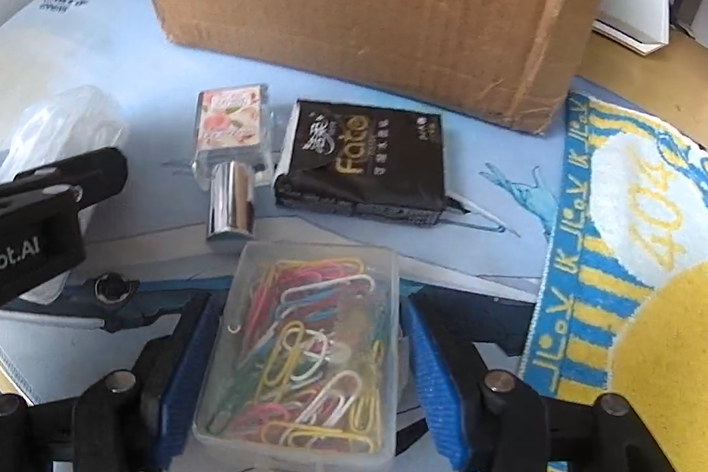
The depth of the black packet is 15.3 centimetres.
The black packet measures 6.2 centimetres across.
